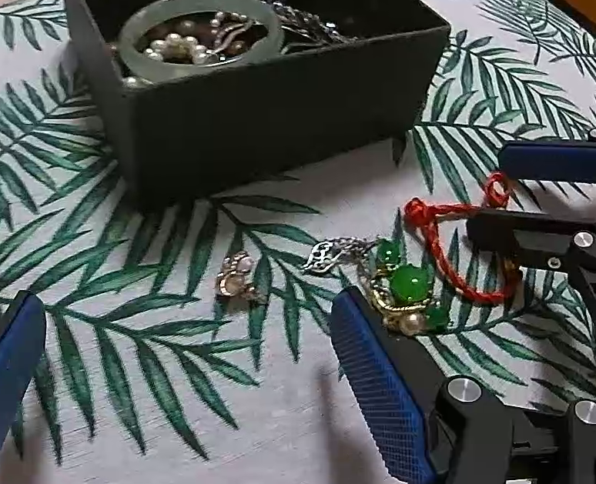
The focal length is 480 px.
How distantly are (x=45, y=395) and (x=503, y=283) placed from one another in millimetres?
163

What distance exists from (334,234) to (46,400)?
111 mm

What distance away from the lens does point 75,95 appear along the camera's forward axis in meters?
0.186

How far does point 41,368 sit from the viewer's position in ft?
0.403

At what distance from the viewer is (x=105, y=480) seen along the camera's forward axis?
0.110m

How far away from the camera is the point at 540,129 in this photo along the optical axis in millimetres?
235

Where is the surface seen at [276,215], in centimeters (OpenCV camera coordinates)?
(-0.8, -1.0, 17.1)

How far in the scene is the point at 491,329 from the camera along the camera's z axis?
0.530 feet

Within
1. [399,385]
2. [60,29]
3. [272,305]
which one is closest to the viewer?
[399,385]

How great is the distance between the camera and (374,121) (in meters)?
0.185

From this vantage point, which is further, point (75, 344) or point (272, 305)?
point (272, 305)

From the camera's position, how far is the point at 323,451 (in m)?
0.129

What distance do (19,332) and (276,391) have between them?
7.5cm

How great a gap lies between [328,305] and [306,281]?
0.036 feet

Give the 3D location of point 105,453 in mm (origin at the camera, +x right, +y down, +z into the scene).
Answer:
(-49, 61, 115)

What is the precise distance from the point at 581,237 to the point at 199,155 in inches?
5.21

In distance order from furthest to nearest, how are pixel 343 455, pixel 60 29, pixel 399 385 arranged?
1. pixel 60 29
2. pixel 343 455
3. pixel 399 385

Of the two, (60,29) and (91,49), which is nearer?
(91,49)

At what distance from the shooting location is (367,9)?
7.79 inches

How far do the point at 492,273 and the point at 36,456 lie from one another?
0.548 feet

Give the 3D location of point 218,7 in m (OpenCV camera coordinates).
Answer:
(-0.035, -0.112, 0.204)

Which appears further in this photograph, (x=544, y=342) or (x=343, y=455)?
(x=544, y=342)

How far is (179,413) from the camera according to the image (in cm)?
12.6
